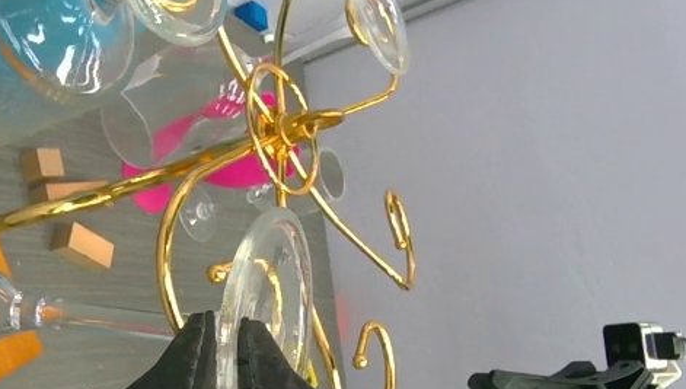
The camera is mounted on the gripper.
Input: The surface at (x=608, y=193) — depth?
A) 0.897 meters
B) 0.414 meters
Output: A)
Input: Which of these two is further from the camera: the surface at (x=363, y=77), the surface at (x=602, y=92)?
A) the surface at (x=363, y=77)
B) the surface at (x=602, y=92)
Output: A)
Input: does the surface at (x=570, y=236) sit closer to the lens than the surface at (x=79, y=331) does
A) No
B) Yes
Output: A)
